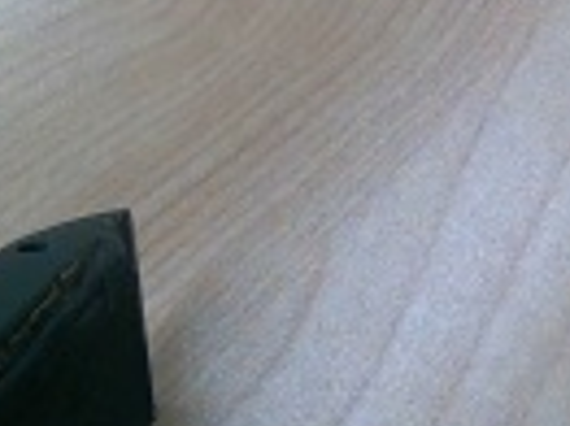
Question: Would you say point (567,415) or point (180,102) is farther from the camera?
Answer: point (180,102)

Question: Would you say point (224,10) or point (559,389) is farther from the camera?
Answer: point (224,10)

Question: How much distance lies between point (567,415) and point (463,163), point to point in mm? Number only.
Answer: 33

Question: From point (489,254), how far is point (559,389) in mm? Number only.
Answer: 17

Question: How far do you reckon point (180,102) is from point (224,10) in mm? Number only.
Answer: 15

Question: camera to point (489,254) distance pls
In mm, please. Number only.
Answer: 105

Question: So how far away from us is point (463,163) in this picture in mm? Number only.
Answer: 111

